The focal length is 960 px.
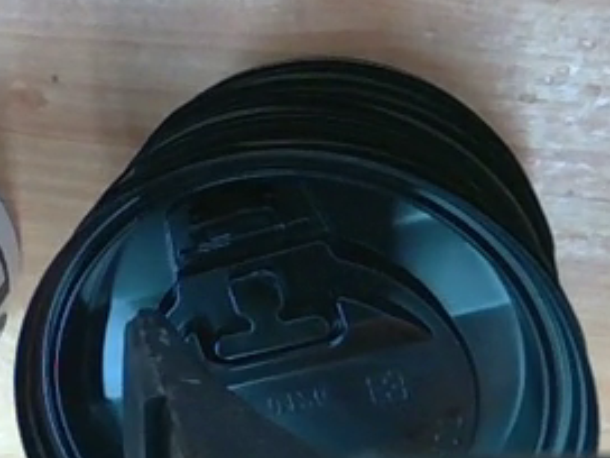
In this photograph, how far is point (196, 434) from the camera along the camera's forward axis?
0.297ft

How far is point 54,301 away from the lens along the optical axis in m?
0.16

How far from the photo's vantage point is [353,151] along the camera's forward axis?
15.7 centimetres

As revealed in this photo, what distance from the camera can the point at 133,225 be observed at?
0.536ft

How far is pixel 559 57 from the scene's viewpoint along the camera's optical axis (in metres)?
0.21

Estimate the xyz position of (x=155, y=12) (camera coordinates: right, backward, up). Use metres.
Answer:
(-0.034, -0.217, 0.049)

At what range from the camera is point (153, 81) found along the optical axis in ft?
0.73

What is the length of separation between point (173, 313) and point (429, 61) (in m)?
0.09

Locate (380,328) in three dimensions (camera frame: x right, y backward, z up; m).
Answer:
(0.011, -0.166, -0.016)

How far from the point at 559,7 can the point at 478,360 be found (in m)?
0.08

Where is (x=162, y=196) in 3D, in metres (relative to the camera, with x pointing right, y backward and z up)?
(-0.024, -0.160, 0.005)

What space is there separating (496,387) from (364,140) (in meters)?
0.05

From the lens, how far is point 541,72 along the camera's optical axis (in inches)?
8.45

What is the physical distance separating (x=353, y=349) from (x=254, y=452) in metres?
0.08

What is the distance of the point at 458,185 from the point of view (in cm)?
16.0

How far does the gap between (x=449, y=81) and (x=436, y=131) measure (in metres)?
0.04

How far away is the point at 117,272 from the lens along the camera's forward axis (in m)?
0.17
